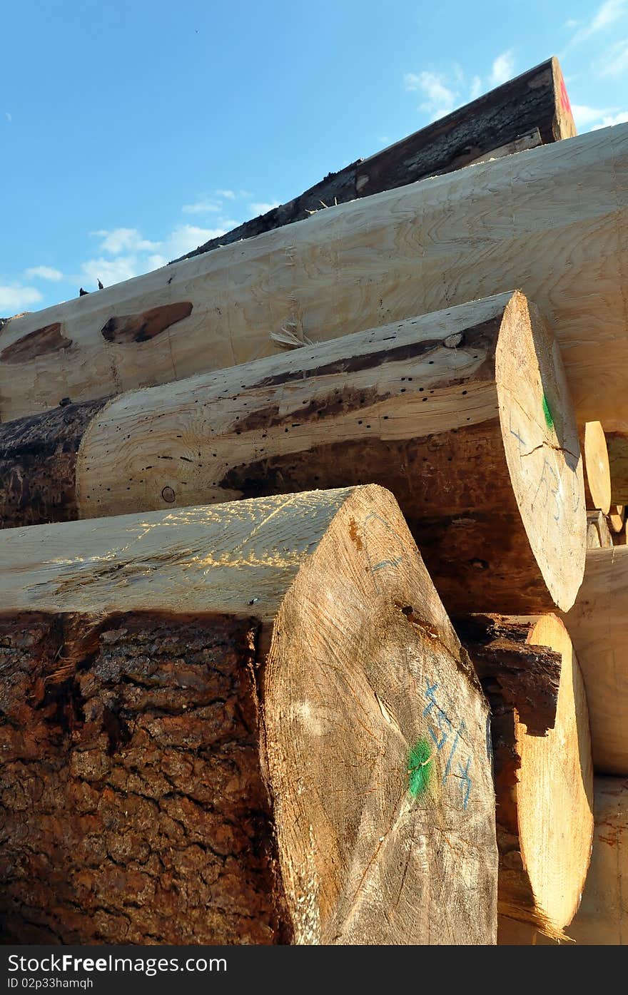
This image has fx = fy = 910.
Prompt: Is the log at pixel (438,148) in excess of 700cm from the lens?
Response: no

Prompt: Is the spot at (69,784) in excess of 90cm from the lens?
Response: yes

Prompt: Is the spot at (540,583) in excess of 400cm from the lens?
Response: no

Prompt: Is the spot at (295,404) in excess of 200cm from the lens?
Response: yes

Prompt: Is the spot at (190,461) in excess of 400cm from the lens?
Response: no

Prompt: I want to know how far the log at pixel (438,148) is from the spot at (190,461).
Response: about 2.301m

